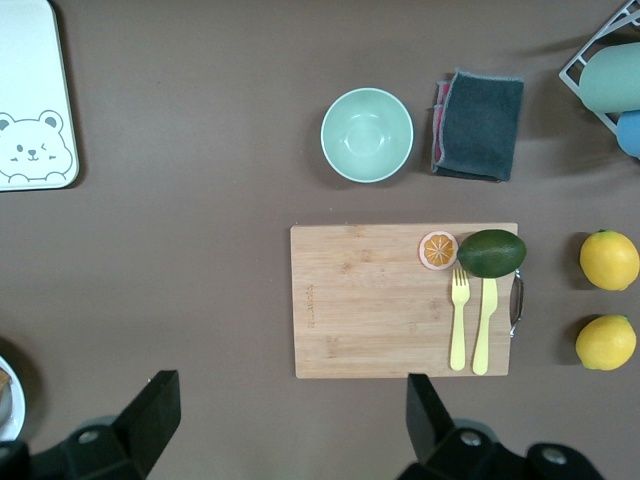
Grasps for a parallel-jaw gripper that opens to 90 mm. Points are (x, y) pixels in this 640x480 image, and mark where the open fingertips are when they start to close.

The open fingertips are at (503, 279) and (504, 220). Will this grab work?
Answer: Yes

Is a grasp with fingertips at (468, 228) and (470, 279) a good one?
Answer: Yes

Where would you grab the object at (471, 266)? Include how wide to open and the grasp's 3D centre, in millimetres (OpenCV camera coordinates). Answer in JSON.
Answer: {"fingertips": [[488, 281], [489, 222]], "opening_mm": 84, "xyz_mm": [229, 15, 531]}

